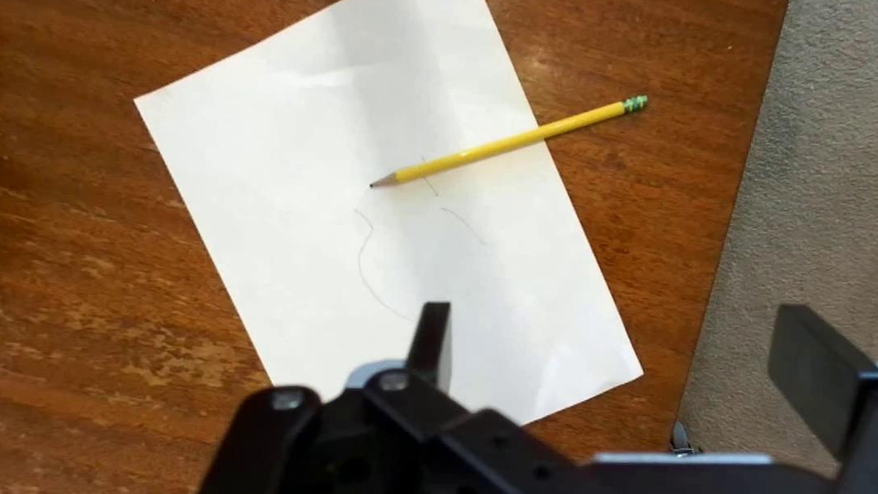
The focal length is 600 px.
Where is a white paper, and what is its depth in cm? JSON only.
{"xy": [410, 240], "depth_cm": 36.8}
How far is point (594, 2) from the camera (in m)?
0.35
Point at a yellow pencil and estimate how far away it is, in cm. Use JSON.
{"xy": [509, 143], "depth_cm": 36.1}
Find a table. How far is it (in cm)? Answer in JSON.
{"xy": [662, 225], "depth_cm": 36.6}
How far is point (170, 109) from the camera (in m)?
0.36
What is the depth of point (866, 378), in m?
0.12
